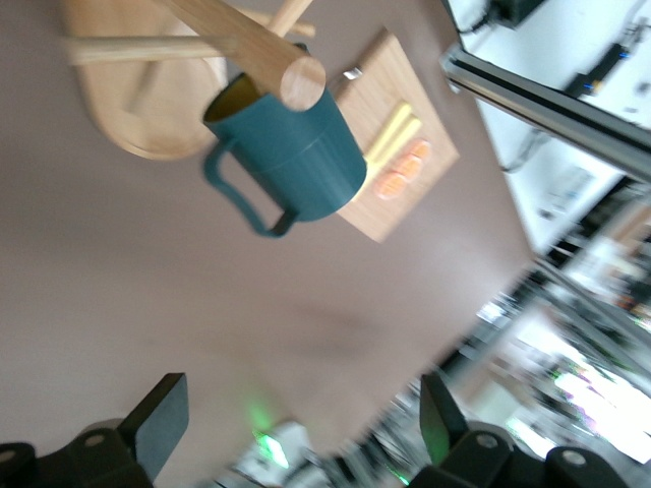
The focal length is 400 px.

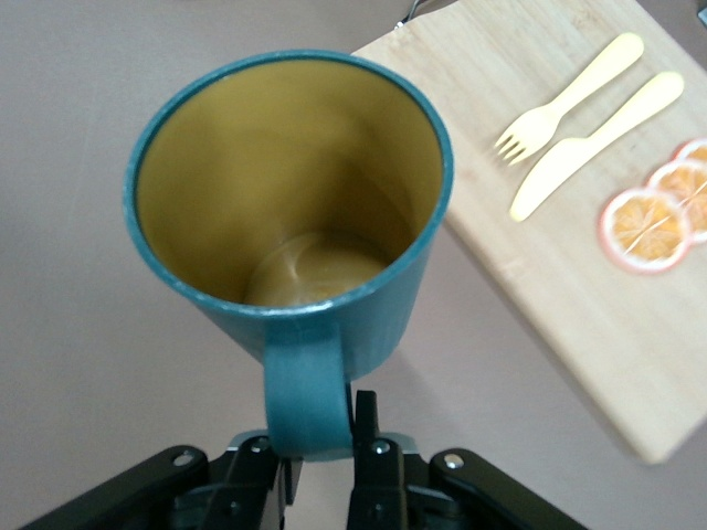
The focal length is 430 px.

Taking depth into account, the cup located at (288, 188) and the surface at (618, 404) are 245 mm apart.
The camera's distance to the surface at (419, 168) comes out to 131 mm.
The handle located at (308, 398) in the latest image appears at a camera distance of 103 mm.
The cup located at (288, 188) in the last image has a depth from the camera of 170 mm.
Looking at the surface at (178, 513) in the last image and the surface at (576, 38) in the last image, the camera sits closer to the surface at (178, 513) in the last image.
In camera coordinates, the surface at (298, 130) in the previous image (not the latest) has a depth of 220 mm.
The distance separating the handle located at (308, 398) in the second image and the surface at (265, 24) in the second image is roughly 310 mm.
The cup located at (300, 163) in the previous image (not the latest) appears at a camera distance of 232 mm.
